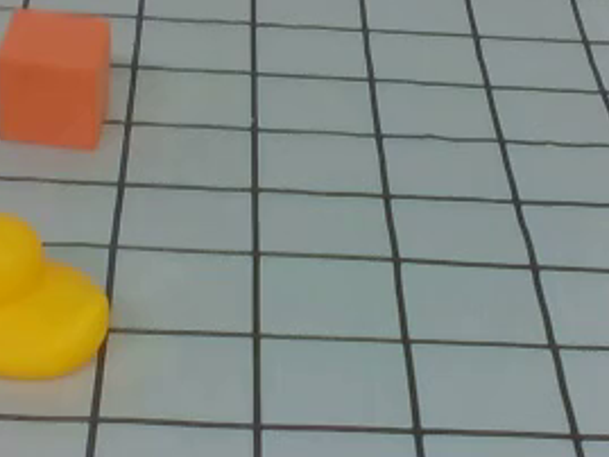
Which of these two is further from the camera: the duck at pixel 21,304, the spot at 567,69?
The spot at 567,69 is farther.

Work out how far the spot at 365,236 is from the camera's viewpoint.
Close to 18.0 inches.

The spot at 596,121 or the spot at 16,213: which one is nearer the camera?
That's the spot at 16,213.

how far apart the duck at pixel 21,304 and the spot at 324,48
That's roughly 8.1 inches.

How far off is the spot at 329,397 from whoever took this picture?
Around 15.6 inches.

